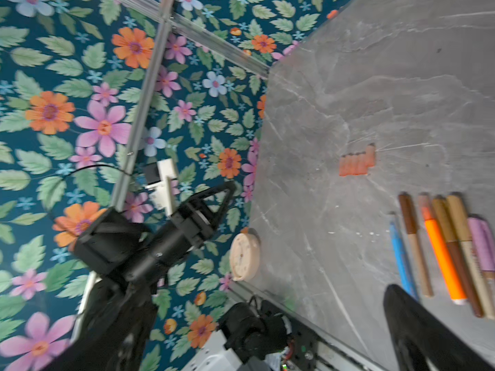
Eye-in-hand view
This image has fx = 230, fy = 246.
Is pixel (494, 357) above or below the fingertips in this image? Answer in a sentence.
Pixel (494, 357) appears below the fingertips in the image.
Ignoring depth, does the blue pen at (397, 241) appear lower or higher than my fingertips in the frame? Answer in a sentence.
The blue pen at (397, 241) is higher in the frame.
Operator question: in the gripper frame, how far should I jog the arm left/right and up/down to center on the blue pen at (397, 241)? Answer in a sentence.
The sideways and vertical offset from the gripper's axis to the blue pen at (397, 241) is 0.209 metres to the right and 0.174 metres down.
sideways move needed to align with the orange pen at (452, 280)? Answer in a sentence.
Lining my fingers up with the orange pen at (452, 280) takes a sideways move of 0.245 metres to the right.
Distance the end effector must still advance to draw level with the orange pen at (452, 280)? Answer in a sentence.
Ignoring sideways offset, the orange pen at (452, 280) is ahead of the fingertips along the tool axis by 0.146 metres.
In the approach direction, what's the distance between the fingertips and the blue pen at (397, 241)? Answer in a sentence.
Ignoring sideways offset, the blue pen at (397, 241) is ahead of the fingertips along the tool axis by 0.215 metres.
